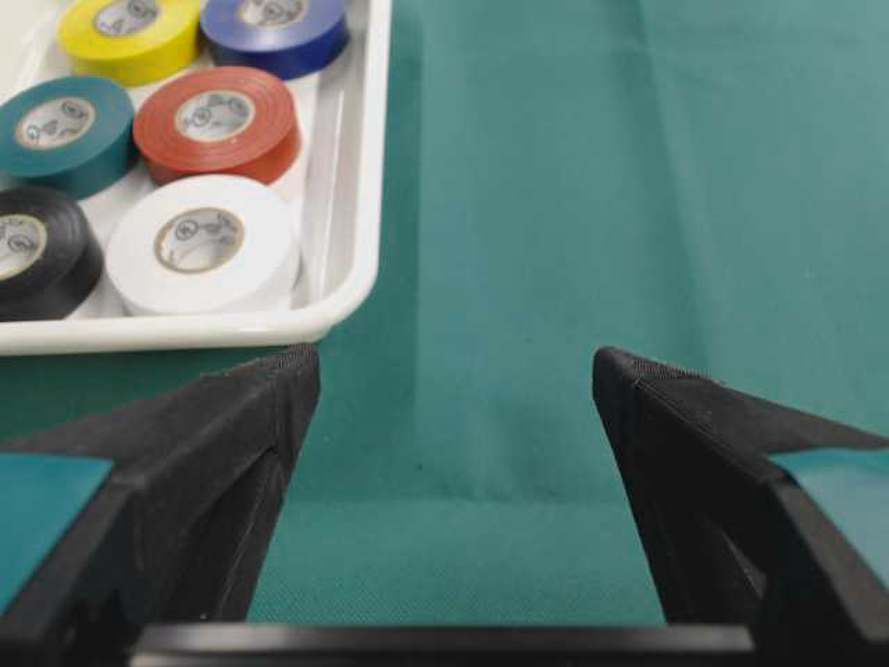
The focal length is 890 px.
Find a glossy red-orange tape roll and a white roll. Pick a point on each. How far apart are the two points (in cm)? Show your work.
Glossy red-orange tape roll: pixel (227, 118), depth ≈ 41.7 cm
White roll: pixel (209, 243), depth ≈ 38.5 cm
Gap across the image ≈ 6.2 cm
Depth gap = 41.7 − 38.5 = 3.2 cm
Straight-line distance = √(gap across the image² + depth gap²) = √(6.2² + 3.2²) = 7.0 cm
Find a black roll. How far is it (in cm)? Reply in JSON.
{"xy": [53, 281], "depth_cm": 35.5}
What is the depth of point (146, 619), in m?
0.102
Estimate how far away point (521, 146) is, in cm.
41.9
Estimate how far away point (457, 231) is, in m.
0.388
